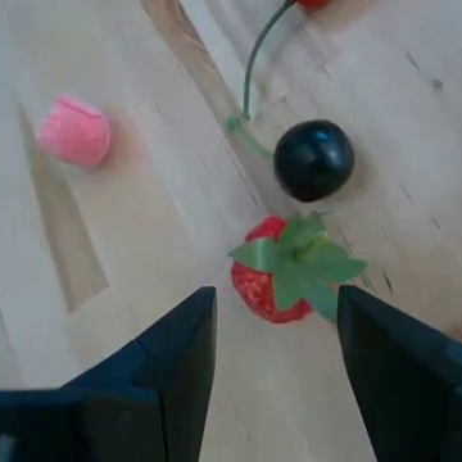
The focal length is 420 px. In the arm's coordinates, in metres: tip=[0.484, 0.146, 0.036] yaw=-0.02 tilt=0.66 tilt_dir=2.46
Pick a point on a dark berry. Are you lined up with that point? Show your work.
Dark berry: at (312, 159)
Spot straight below the gripper: (296, 301)
Error right in the picture ≈ 0.003 m
Error up in the picture ≈ 0.040 m
Picture right, in the arm's axes = (cos(yaw), sin(yaw)) = (cos(-0.02), sin(-0.02)) = (1.000, -0.020)
Picture up, in the arm's axes = (-sin(yaw), cos(yaw)) = (0.020, 1.000)
Move = error right × picture right + error up × picture up = 0.003 × (1.000, -0.020) + 0.040 × (0.020, 1.000) = (0.004, 0.040) m
New position = tip + move = (0.484, 0.146) + (0.004, 0.040) = (0.488, 0.186) m
Length of the move = √(0.004² + 0.040²) = 0.040 m
Lined up (within 0.02 m)? 0.040 ≥ 0.02, so no
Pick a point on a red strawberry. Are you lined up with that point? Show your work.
Red strawberry: at (276, 285)
Spot straight below the gripper: (296, 301)
Error right in the picture ≈ -0.005 m
Error up in the picture ≈ 0.004 m
Picture right, in the arm's axes = (cos(yaw), sin(yaw)) = (cos(-0.02), sin(-0.02)) = (1.000, -0.020)
Picture up, in the arm's axes = (-sin(yaw), cos(yaw)) = (0.020, 1.000)
Move = error right × picture right + error up × picture up = -0.005 × (1.000, -0.020) + 0.004 × (0.020, 1.000) = (-0.005, 0.004) m
New position = tip + move = (0.484, 0.146) + (-0.005, 0.004) = (0.479, 0.150) m
Length of the move = √((-0.005)² + 0.004²) = 0.006 m
Lined up (within 0.02 m)? 0.006 < 0.02, so yes
